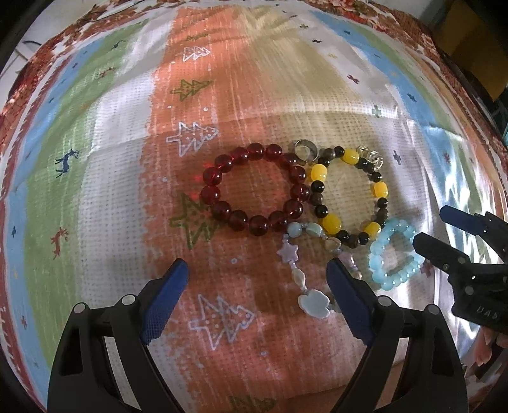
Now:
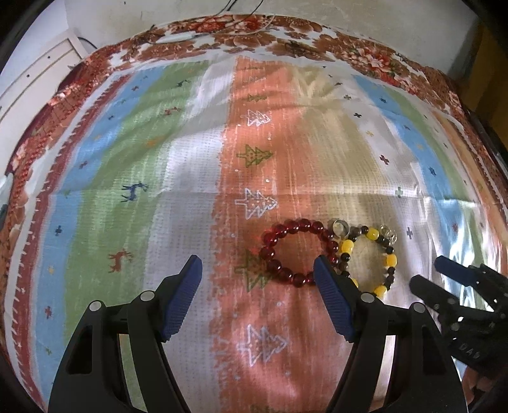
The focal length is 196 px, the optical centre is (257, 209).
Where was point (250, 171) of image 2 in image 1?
[185, 103]
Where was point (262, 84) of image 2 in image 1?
[204, 24]
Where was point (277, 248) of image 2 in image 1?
[223, 186]
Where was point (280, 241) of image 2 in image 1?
[226, 177]
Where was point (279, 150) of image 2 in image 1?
[220, 78]
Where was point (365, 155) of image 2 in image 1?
[328, 74]
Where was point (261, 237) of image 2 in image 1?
[200, 175]
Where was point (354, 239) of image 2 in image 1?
[326, 163]
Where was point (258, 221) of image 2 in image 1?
[195, 157]
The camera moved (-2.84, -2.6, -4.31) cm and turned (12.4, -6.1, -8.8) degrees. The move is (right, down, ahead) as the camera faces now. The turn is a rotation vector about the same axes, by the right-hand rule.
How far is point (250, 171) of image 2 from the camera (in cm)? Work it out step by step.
In image 1: (185, 103)
Lens distortion: too large to triangulate
Depth ≈ 21.9 cm
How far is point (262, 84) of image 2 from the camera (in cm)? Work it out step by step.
In image 1: (204, 24)
Lens distortion: too large to triangulate
Depth ≈ 31.5 cm
